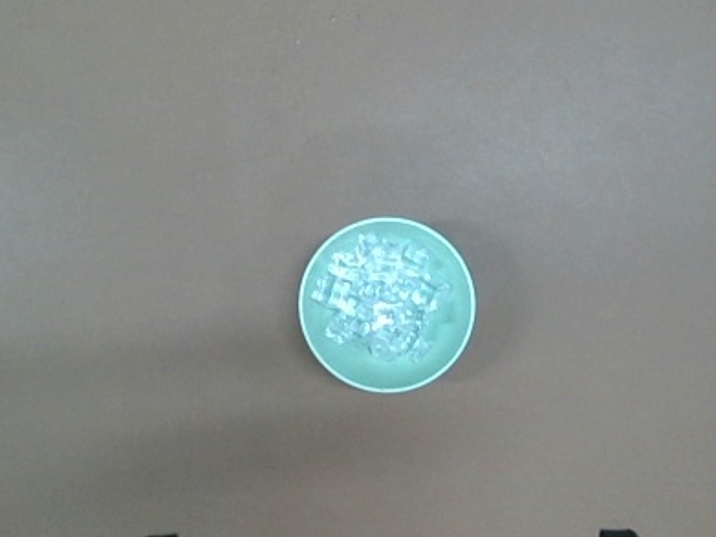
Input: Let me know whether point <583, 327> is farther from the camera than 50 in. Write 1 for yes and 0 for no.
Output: 0
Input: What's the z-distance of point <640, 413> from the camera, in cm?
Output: The camera is 58.1 cm from point <640, 413>.
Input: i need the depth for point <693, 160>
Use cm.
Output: That's 56.2 cm.
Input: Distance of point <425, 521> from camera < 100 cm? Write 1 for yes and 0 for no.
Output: 1
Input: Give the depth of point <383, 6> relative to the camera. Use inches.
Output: Its depth is about 22.8 in.
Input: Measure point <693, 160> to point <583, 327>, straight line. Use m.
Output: That's roughly 0.166 m.
